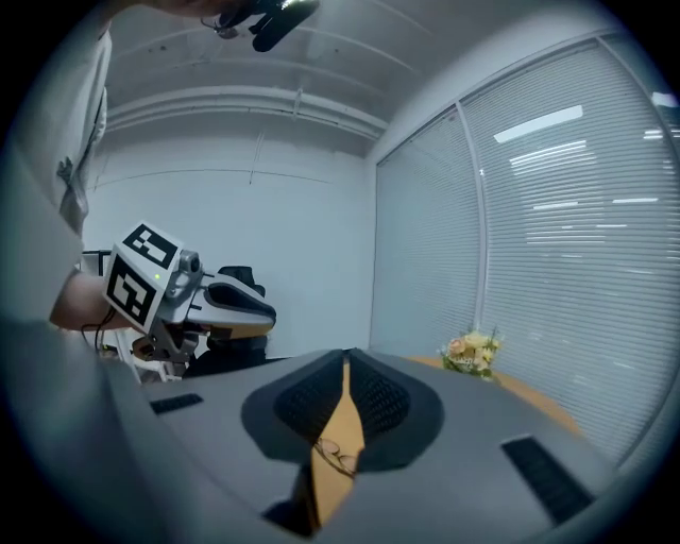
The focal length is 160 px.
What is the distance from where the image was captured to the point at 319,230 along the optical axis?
169.6 centimetres

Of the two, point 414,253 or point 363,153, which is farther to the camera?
point 363,153

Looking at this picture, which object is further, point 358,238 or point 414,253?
point 358,238

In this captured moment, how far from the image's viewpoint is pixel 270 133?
145.2 centimetres

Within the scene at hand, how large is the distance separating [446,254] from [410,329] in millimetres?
648

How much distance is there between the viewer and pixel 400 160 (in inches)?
51.47

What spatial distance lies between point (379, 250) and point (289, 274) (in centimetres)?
96.4

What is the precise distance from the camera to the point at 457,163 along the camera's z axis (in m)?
0.793

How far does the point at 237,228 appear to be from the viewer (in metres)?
1.402

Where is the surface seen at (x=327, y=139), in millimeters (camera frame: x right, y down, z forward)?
(-217, -1659, 1708)

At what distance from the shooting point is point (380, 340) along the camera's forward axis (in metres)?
1.552

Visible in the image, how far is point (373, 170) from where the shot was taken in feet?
5.588

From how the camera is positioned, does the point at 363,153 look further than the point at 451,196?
Yes

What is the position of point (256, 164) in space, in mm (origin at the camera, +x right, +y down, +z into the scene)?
(-960, -1153, 1431)

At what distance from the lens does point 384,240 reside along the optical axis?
1.570 meters

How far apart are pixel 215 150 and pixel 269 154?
640 millimetres

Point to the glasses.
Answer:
(338,454)

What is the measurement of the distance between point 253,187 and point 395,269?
1651mm
